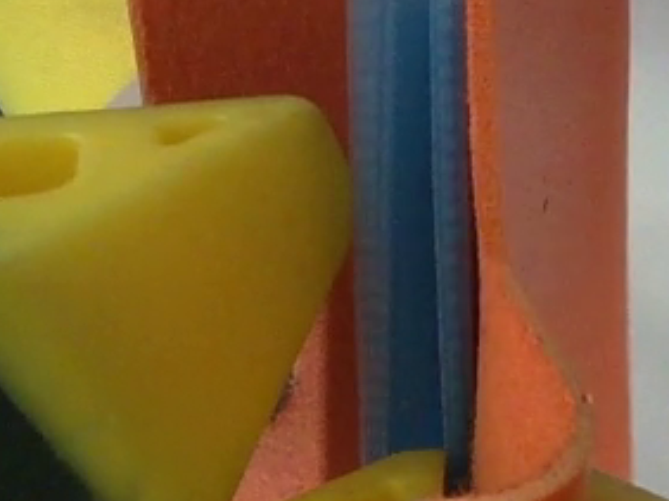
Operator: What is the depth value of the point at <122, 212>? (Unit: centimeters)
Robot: Looks like 7 centimeters.
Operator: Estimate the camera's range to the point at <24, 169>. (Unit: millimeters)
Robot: I'd estimate 83 millimeters.
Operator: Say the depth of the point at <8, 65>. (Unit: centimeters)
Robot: Roughly 18 centimeters.
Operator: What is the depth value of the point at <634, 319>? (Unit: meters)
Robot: Roughly 0.25 meters.
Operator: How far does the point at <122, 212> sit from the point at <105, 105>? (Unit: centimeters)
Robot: Close to 12 centimeters.
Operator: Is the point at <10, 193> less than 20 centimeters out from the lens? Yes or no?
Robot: Yes.
